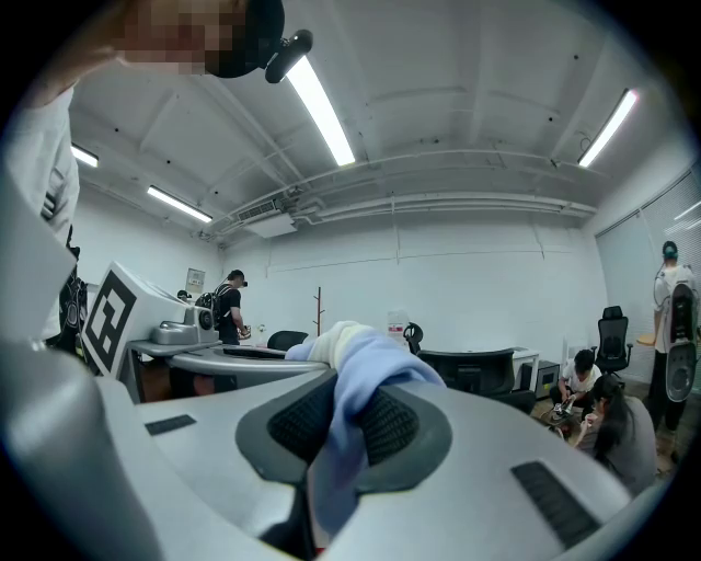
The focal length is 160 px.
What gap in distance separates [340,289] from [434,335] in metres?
1.535

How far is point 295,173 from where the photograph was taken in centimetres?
224.1

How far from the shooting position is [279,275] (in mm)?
3024

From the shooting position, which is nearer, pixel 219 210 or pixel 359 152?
pixel 359 152

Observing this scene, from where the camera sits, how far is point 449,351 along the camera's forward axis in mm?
1923

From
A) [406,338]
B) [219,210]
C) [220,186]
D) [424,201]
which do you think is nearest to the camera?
[406,338]

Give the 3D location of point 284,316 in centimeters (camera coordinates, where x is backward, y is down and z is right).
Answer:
(-281.1, 51.2, -117.7)

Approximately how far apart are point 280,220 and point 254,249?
1.418 metres

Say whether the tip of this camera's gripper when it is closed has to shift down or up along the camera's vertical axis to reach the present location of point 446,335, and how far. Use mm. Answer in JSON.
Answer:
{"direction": "down", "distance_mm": 594}

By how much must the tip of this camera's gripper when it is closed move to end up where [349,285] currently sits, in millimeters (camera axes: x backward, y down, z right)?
(-2440, -85, 7)

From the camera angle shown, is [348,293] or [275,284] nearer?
[348,293]

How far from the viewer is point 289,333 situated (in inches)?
37.12

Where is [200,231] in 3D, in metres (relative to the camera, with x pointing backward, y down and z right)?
(-2.685, -1.185, -3.156)

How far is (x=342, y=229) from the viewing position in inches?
109.83

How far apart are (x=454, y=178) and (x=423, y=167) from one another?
1.763 ft

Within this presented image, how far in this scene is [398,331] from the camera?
2019 mm

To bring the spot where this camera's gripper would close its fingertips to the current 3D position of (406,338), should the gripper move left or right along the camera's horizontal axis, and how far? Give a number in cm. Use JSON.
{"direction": "right", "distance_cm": 51.7}

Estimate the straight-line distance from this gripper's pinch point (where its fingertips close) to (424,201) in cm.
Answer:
240.8

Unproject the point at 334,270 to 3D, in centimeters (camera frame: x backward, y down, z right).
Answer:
(-268.8, -28.7, -25.3)

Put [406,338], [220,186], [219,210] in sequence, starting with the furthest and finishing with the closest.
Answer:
[219,210] > [220,186] > [406,338]

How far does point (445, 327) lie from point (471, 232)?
4.820ft

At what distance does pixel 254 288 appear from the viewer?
318.7cm

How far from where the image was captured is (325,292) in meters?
2.656

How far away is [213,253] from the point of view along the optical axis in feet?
11.259

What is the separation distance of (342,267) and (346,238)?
530mm

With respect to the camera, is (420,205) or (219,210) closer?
(420,205)

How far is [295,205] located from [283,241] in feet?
3.054
